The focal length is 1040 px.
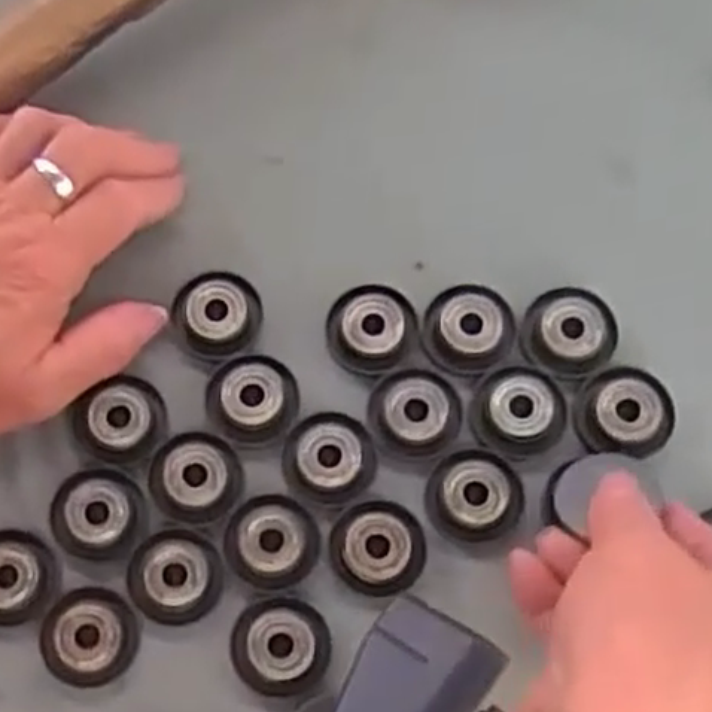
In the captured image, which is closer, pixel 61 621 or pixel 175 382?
pixel 61 621

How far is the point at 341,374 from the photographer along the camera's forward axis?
36.7 cm

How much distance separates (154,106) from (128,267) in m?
0.064

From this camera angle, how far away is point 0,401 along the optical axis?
12.99 inches

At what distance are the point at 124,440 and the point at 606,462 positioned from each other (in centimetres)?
16.3

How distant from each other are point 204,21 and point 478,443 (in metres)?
0.193

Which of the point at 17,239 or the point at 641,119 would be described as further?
the point at 641,119

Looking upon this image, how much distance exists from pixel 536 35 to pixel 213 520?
22.7cm

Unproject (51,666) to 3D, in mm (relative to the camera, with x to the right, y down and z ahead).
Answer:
(-98, 100, 321)

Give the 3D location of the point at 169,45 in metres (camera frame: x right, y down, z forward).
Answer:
(-0.072, -0.119, 0.401)

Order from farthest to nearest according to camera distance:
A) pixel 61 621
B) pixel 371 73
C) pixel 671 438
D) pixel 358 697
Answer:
pixel 371 73, pixel 671 438, pixel 61 621, pixel 358 697

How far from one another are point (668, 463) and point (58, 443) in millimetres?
206

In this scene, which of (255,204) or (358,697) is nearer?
(358,697)

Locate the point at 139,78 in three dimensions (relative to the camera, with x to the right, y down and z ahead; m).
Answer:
(-0.082, -0.105, 0.394)

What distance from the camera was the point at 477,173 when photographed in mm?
414

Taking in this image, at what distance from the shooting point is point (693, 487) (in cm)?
35.5

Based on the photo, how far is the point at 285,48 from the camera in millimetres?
409

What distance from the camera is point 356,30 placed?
1.352ft

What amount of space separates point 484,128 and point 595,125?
42mm

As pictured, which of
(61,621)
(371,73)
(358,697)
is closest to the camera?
(358,697)

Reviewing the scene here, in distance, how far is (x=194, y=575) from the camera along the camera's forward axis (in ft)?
1.098

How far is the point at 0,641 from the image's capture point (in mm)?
329

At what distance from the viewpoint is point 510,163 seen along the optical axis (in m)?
0.415
